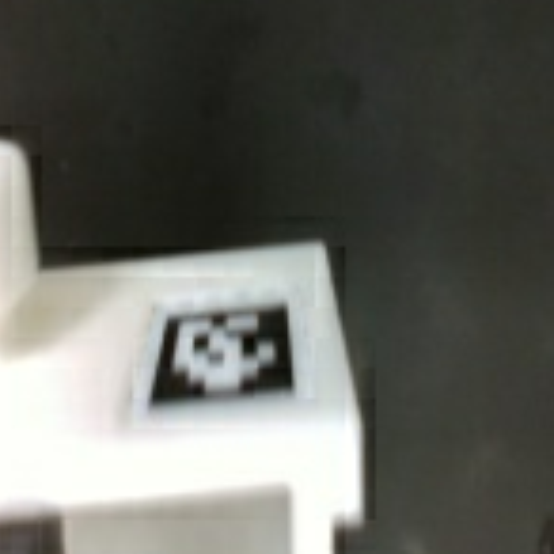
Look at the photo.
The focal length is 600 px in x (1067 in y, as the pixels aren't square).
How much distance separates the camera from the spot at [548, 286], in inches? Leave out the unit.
6.5
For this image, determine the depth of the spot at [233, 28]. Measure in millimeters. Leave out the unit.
147
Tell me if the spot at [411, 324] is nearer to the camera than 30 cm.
yes
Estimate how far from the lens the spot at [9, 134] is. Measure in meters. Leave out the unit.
0.151
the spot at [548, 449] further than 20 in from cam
no
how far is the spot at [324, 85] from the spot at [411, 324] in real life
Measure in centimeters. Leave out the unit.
4.5
